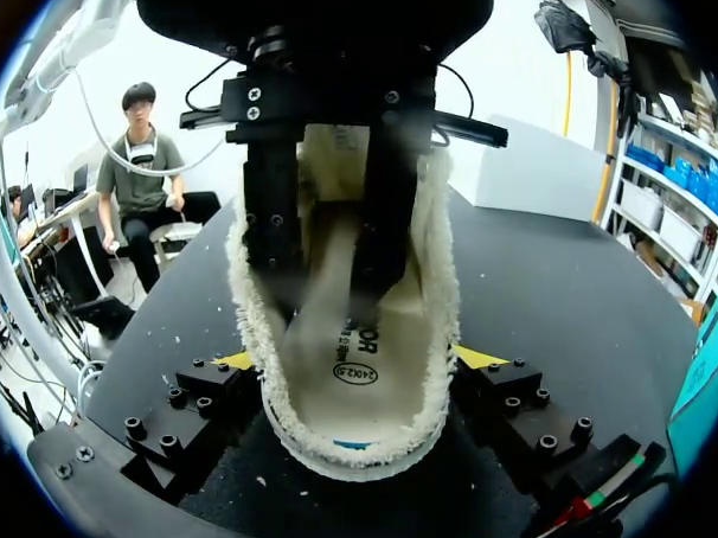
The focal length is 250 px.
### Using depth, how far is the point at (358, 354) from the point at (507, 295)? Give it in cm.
13.7cm

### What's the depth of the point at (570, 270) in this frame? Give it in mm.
197mm

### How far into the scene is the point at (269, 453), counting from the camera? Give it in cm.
8.2cm

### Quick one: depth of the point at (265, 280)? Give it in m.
0.103m

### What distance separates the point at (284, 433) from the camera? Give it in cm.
6.5cm

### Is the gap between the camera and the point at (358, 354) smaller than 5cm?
No

